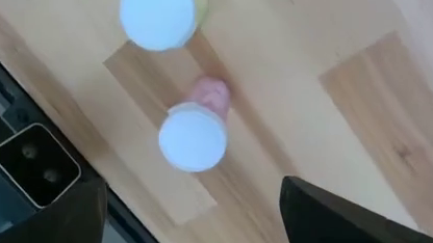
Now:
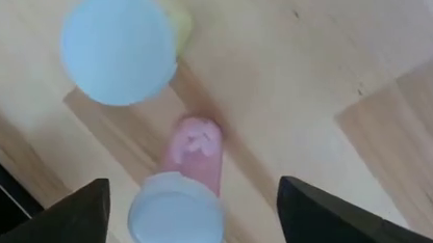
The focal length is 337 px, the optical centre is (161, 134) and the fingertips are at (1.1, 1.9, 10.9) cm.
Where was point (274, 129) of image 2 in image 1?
[271, 88]
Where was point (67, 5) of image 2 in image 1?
out of view
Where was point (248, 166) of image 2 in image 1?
[250, 120]
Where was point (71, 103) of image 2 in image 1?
[110, 65]
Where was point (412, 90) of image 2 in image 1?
[378, 57]
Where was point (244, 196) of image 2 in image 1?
[246, 145]
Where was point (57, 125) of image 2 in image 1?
[97, 83]
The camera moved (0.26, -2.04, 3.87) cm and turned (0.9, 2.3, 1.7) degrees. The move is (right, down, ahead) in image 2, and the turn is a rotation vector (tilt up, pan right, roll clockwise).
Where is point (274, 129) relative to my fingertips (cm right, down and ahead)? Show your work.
In image 1: (271, 88)
Lens distortion: small
With the camera's turn undone = (271, 88) rotated by (-0.9, -2.3, -1.7) degrees = (255, 91)
Disparity in y = 91 - 129 = -38 px
Pixels from centre = 91 - 134 = -43 px
Depth = (focal length · move down - pixels from centre · move ahead) / disparity = (337 · (-2.04) - (-43) · 3.87) / (-38) = (-687.48 - (-166.41)) / (-38) = -521.07 / (-38) = 13.7 cm
Right of the camera = (x - centre x) · depth / focal length = (274 - 161) · 13.7 / 337 = 4.6 cm
Down from the camera = (y - centre y) · depth / focal length = (129 - 134) · 13.7 / 337 = -0.2 cm
Offset = (right, down, depth) - fingertips = (4.6, -0.2, 13.7) - (1.1, 1.9, 10.9) = (3.5, -2.1, 2.8) cm
Would the fingertips close on that exact spot? no
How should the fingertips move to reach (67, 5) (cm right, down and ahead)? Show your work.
In image 1: out of view, so can't triangulate
Depth by eye ≈ 13.3 cm
Right of the camera = (x - centre x) · depth / focal length = (67 - 161) · 13.3 / 337 = -3.7 cm
Down from the camera = (y - centre y) · depth / focal length = (5 - 134) · 13.3 / 337 = -5.1 cm
Offset = (right, down, depth) - fingertips = (-3.7, -5.1, 13.3) - (1.1, 1.9, 10.9) = (-4.8, -7.0, 2.4) cm
Would the fingertips close on that exact spot? no
